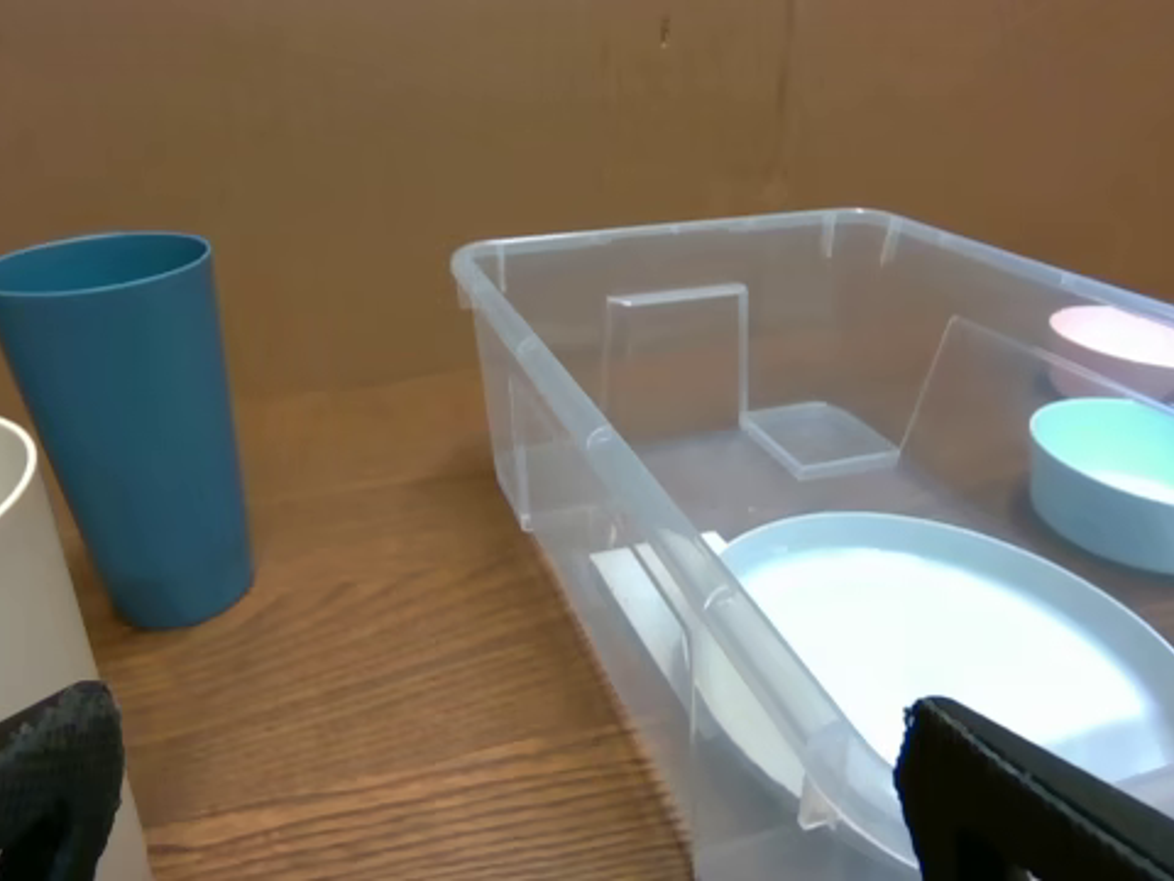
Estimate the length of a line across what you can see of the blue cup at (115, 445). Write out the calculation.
True size ≈ 17.7 cm
Endpoints: (88, 239), (140, 624)
Size in the image = √((140 - 88)² + (624 - 239)²) = 388 px
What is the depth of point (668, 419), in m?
0.508
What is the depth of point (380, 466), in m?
0.501
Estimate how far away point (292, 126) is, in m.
0.529
